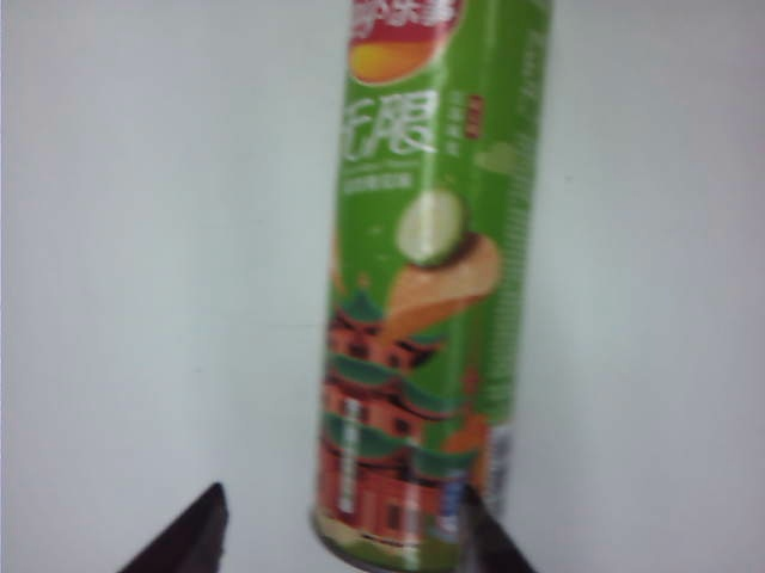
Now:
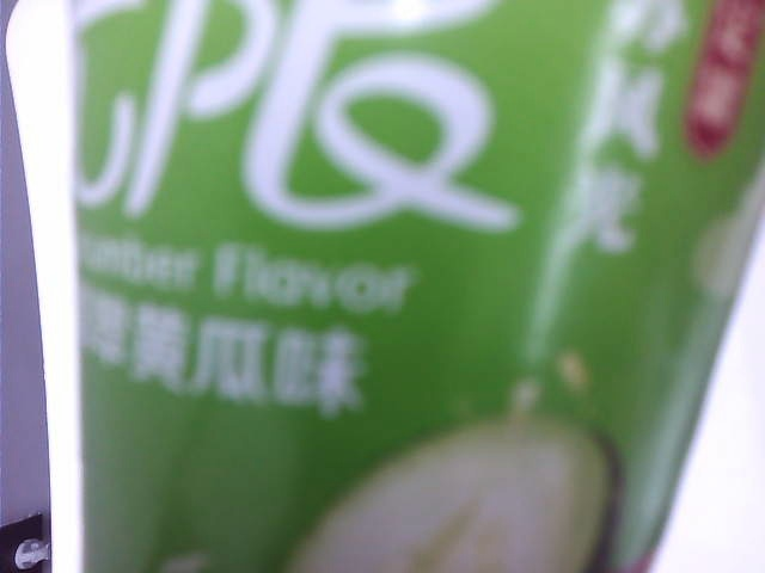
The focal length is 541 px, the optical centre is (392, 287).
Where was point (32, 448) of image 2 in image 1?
out of view
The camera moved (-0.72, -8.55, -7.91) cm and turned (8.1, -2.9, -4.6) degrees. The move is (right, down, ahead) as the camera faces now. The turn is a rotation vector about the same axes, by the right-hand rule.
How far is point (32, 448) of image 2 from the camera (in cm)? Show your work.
Same point in image 1: out of view, so can't triangulate
Depth ≈ 77.3 cm
